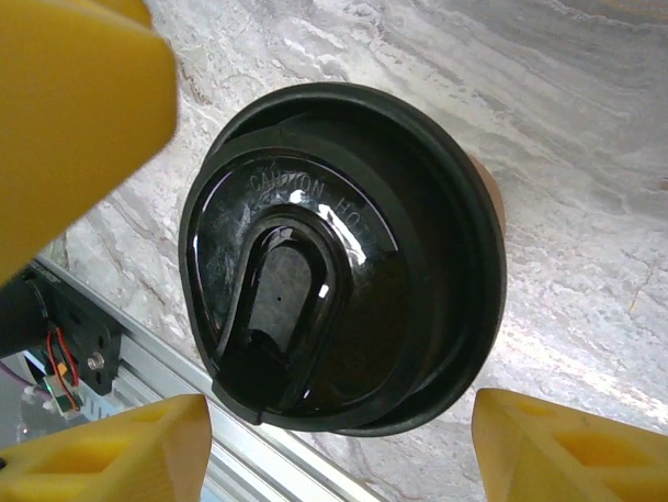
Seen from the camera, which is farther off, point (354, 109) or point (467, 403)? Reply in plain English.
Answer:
Point (467, 403), it's more distant.
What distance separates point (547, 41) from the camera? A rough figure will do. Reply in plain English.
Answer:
That's 6 inches.
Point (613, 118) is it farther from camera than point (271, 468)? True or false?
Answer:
false
